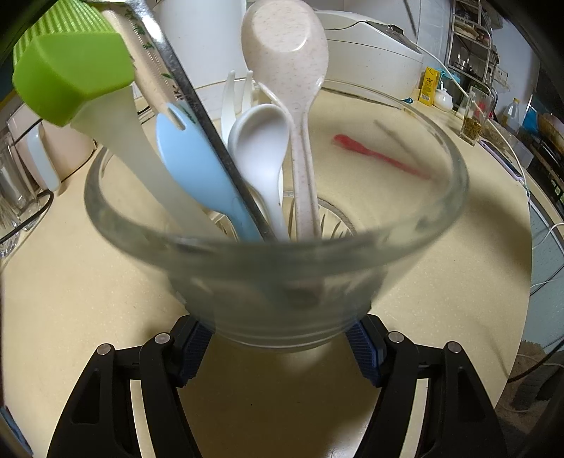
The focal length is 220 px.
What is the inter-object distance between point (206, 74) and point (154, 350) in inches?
13.12

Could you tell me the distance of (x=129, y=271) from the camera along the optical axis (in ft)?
0.459

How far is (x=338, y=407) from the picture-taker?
0.284 feet

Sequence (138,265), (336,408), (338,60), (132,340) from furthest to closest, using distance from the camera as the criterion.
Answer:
(338,60) → (138,265) → (132,340) → (336,408)

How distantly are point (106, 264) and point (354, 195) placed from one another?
0.743ft

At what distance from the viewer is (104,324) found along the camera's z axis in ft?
0.366

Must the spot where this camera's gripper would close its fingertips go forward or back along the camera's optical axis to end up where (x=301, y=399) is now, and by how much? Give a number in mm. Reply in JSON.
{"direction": "back", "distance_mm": 39}

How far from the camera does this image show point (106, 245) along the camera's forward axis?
15.5 centimetres

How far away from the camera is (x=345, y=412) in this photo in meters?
0.084

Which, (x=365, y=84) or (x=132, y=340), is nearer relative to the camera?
(x=132, y=340)

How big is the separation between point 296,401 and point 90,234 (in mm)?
234

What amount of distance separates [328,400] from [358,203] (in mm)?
153

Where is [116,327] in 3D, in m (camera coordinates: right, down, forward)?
(-0.112, 0.062, 0.112)

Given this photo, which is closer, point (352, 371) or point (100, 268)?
point (352, 371)

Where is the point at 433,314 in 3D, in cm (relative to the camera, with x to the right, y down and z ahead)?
(10.8, 5.2, 11.4)

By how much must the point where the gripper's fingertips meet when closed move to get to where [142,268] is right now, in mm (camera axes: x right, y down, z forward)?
(-99, -12, 8)

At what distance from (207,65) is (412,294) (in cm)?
36.0

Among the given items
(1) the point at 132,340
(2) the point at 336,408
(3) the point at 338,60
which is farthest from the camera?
(3) the point at 338,60

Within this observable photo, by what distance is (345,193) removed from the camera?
0.603ft

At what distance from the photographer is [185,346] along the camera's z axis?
7.2 cm

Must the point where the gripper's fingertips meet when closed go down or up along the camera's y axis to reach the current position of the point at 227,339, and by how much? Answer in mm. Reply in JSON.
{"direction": "down", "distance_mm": 23}

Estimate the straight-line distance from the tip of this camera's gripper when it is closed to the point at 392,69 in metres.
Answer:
0.458

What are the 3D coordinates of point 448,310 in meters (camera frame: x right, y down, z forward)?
(0.126, 0.053, 0.114)

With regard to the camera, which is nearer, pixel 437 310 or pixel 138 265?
pixel 437 310

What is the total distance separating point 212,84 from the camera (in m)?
0.253

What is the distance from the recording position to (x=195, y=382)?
0.096 metres

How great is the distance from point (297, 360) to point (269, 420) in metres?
0.039
